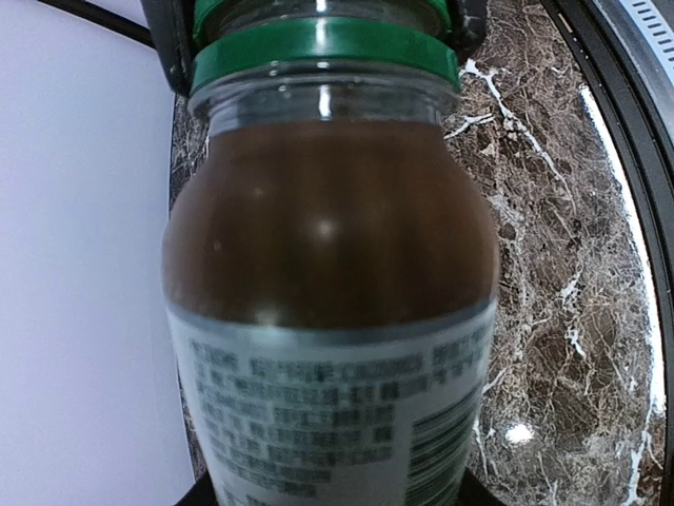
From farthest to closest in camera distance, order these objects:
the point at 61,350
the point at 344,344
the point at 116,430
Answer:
the point at 116,430, the point at 61,350, the point at 344,344

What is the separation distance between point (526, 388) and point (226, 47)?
343mm

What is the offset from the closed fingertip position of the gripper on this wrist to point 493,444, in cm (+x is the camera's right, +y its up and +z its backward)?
(15.7, -12.9, -19.8)

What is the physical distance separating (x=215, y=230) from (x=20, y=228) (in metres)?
0.64

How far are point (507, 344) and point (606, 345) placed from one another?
3.74 inches

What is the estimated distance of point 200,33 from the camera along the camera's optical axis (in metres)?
0.05

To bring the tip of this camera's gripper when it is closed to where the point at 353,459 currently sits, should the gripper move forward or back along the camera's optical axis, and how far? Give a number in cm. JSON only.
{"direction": "back", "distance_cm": 4.7}

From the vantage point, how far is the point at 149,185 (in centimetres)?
67.8

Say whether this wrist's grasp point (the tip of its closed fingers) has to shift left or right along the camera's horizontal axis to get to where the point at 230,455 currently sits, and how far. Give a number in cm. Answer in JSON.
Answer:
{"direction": "left", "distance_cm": 1.8}

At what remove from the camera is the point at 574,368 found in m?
0.26

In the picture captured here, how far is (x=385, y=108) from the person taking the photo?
49mm

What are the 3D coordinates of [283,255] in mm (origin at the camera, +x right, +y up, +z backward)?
(-5, 0, -44)

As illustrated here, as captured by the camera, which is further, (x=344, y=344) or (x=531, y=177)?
(x=531, y=177)

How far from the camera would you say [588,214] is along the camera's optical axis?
0.26m

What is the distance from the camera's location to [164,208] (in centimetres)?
70.0

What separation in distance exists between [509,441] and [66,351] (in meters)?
0.63

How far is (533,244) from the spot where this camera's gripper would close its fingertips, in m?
0.28

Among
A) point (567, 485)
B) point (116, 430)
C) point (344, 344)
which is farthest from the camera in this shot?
point (116, 430)

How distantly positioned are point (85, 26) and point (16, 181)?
16.56 inches

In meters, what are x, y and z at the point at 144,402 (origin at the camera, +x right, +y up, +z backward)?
(-0.331, -0.267, -0.559)

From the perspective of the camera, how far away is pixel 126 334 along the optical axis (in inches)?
22.47

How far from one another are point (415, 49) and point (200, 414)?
0.07m

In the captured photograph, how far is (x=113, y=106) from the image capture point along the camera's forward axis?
0.63 metres

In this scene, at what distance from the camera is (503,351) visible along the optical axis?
300 mm

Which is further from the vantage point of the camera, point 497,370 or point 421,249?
point 497,370

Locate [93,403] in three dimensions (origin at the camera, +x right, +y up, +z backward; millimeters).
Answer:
(-394, -250, -483)

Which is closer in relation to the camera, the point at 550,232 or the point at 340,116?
the point at 340,116
